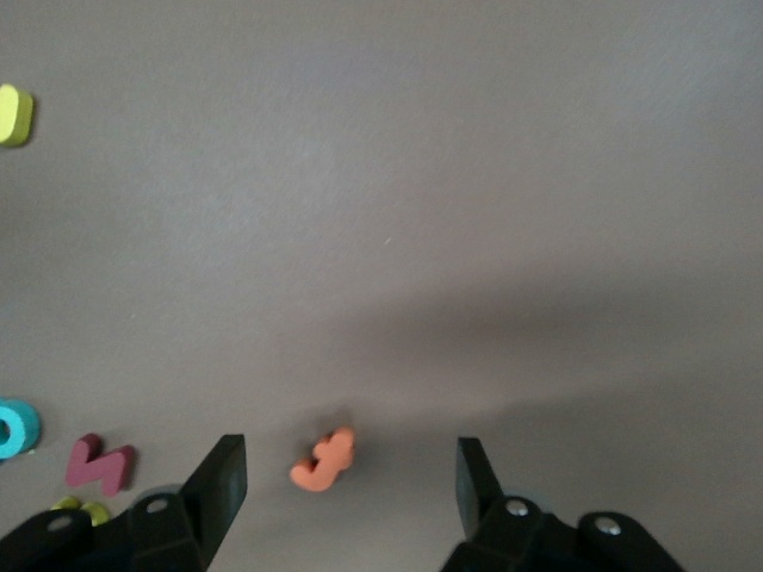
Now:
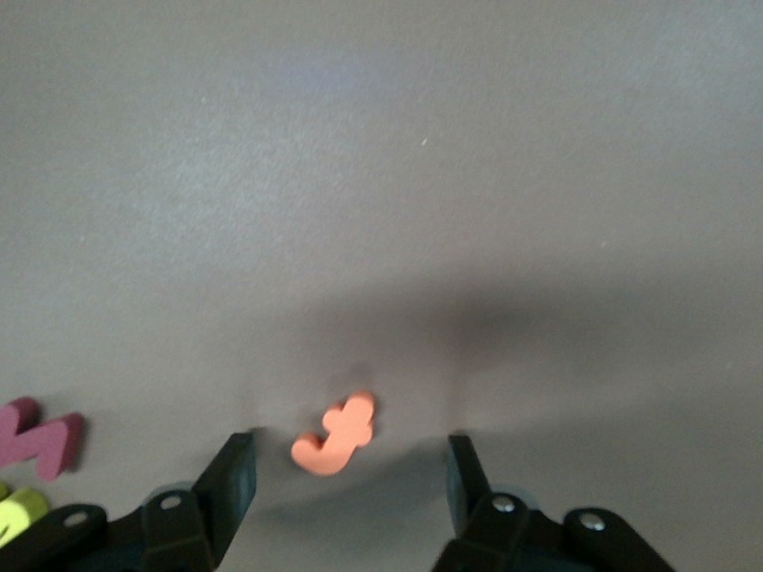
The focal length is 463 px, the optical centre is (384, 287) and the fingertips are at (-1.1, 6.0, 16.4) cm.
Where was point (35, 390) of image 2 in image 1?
[98, 428]
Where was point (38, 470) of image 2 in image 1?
[103, 488]
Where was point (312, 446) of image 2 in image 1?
[306, 469]
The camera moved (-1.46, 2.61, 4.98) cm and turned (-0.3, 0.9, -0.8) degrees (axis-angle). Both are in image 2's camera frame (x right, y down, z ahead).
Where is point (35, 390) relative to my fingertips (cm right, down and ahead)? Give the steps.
In image 1: (98, 428)
Lens distortion: small
Corrected for the turn = (98, 428) rotated by (0.3, -0.9, 0.8) degrees = (86, 423)
Shift in x = 86 - 35 = 51 px
Pixels from centre = 86 - 384 = -298 px
Depth = (focal length × move right - pixels from centre × move ahead) / shift = (463 × (-1.46) - (-298) × 4.98) / 51 = (-675.98 - (-1484.04)) / 51 = 808.06 / 51 = 15.8 cm
Right of the camera ≈ -12.1 cm
Down from the camera ≈ 3.5 cm
Offset = (right, down, depth) - fingertips = (-12.1, 3.5, 15.8) - (-1.1, 6.0, 16.4) = (-11.0, -2.5, -0.6) cm
Between the fingers? no
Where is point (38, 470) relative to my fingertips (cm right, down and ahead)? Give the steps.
In image 1: (103, 488)
Lens distortion: small
Corrected for the turn = (103, 488) rotated by (0.3, -0.9, 0.8) degrees = (91, 483)
Shift in x = 91 - 38 = 53 px
Pixels from centre = 91 - 384 = -293 px
Depth = (focal length × move right - pixels from centre × move ahead) / shift = (463 × (-1.46) - (-293) × 4.98) / 53 = (-675.98 - (-1459.14)) / 53 = 783.16 / 53 = 14.8 cm
Right of the camera = (x - centre x) × depth / focal length = (38 - 384) × 14.8 / 463 = -11.1 cm
Down from the camera = (y - centre y) × depth / focal length = (470 - 287) × 14.8 / 463 = 5.8 cm
Offset = (right, down, depth) - fingertips = (-11.1, 5.8, 14.8) - (-1.1, 6.0, 16.4) = (-10.0, -0.2, -1.6) cm
Between the fingers? no
